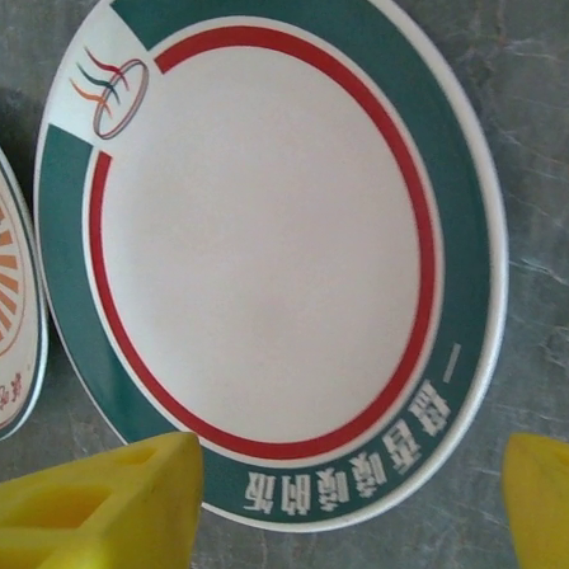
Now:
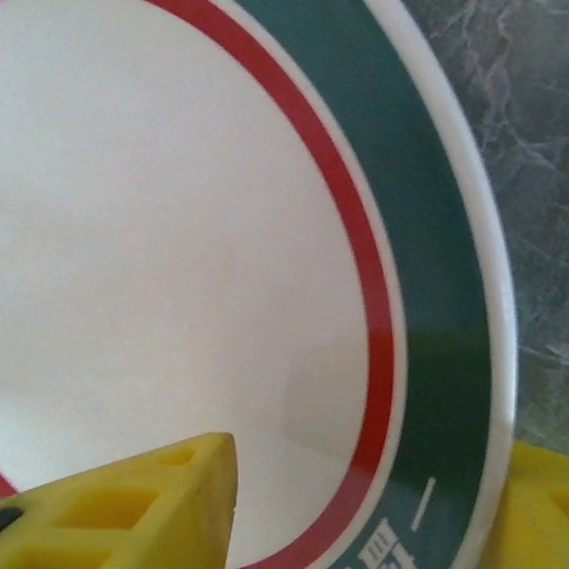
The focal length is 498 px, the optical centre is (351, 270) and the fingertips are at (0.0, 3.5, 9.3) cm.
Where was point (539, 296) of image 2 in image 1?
[516, 226]
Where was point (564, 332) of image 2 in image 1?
[532, 249]
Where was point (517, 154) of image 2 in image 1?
[500, 138]
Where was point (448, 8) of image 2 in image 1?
[458, 53]
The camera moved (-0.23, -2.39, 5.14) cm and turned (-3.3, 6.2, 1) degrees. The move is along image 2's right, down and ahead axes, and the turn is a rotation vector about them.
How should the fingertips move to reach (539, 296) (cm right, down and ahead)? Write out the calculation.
Same point in image 1: (516, 226)
Lens distortion: small
Without the rotation = (516, 226) rotated by (3.3, -6.2, -1) degrees = (458, 196)
Parallax in y = 196 - 296 = -100 px
Pixels from centre = 196 - 270 = -74 px
Depth = (focal length · move down - pixels from centre · move ahead) / parallax = (498 · (-2.39) - (-74) · 5.14) / (-100) = (-1190.22 - (-380.36)) / (-100) = -809.86 / (-100) = 8.1 cm
Right of the camera = (x - centre x) · depth / focal length = (539 - 351) · 8.1 / 498 = 3.1 cm
Down from the camera = (y - centre y) · depth / focal length = (296 - 270) · 8.1 / 498 = 0.4 cm
From the fingertips = (right, down, depth) - fingertips = (3.1, 0.4, 8.1) - (0.0, 3.5, 9.3) = (3.1, -3.1, -1.2) cm
Between the fingers? no
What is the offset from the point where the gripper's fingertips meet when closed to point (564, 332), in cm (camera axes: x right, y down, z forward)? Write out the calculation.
Same point in image 1: (532, 249)
Lens distortion: small
Without the rotation = (532, 249) rotated by (3.3, -6.2, -1) degrees = (473, 219)
Parallax in y = 219 - 332 = -113 px
Pixels from centre = 219 - 270 = -51 px
Depth = (focal length · move down - pixels from centre · move ahead) / parallax = (498 · (-2.39) - (-51) · 5.14) / (-113) = (-1190.22 - (-262.14)) / (-113) = -928.08 / (-113) = 8.2 cm
Right of the camera = (x - centre x) · depth / focal length = (564 - 351) · 8.2 / 498 = 3.5 cm
Down from the camera = (y - centre y) · depth / focal length = (332 - 270) · 8.2 / 498 = 1.0 cm
From the fingertips = (right, down, depth) - fingertips = (3.5, 1.0, 8.2) - (0.0, 3.5, 9.3) = (3.5, -2.5, -1.1) cm
Between the fingers? no
